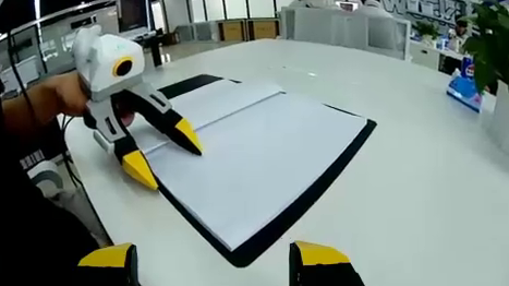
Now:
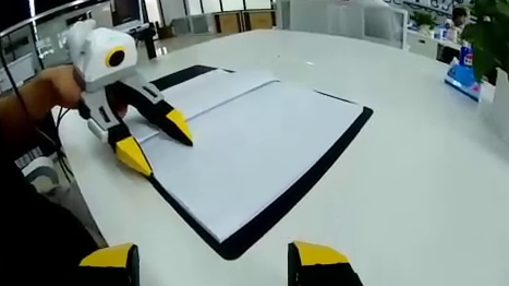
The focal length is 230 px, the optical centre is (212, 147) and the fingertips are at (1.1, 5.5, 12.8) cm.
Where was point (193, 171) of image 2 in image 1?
[203, 180]
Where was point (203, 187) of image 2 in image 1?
[213, 196]
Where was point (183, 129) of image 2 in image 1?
[192, 139]
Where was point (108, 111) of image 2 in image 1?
[114, 123]
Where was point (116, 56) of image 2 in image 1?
[123, 66]
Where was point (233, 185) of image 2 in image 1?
[243, 195]
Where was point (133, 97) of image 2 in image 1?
[141, 105]
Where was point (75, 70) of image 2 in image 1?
[80, 78]
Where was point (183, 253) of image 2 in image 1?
[194, 261]
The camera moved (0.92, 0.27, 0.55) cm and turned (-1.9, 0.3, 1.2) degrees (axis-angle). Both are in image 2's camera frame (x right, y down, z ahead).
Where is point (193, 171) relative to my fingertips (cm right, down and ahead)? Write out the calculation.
Same point in image 1: (203, 180)
Lens distortion: small
With the camera's turn undone = (203, 180) rotated by (1.9, -0.3, -1.2) degrees = (202, 172)
Shift in x = 202 - 193 = 9 px, too small to triangulate
Depth ≈ 24.1 cm
Right of the camera = (x - centre x) · depth / focal length = (193 - 212) · 24.1 / 230 = -2.0 cm
Down from the camera = (y - centre y) · depth / focal length = (171 - 147) · 24.1 / 230 = 2.5 cm
From the fingertips = (right, down, depth) - fingertips = (-2.0, 2.5, 24.1) - (1.1, 5.5, 12.8) = (-3.1, -3.0, 11.3) cm
Between the fingers? no
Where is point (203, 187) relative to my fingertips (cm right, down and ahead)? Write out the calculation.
Same point in image 1: (213, 196)
Lens distortion: small
With the camera's turn undone = (213, 196) rotated by (1.9, -0.3, -1.2) degrees = (213, 188)
Shift in x = 213 - 203 = 10 px
Pixels from centre = 213 - 212 = 1 px
Depth = (focal length · move right - pixels from centre · move ahead) / shift = (230 · 0.92 - 1 · 0.55) / 10 = (211.6 - 0.55) / 10 = 211.05 / 10 = 21.1 cm
Right of the camera = (x - centre x) · depth / focal length = (203 - 212) · 21.1 / 230 = -0.8 cm
Down from the camera = (y - centre y) · depth / focal length = (187 - 147) · 21.1 / 230 = 3.7 cm
From the fingertips = (right, down, depth) - fingertips = (-0.8, 3.7, 21.1) - (1.1, 5.5, 12.8) = (-1.9, -1.8, 8.3) cm
Between the fingers? no
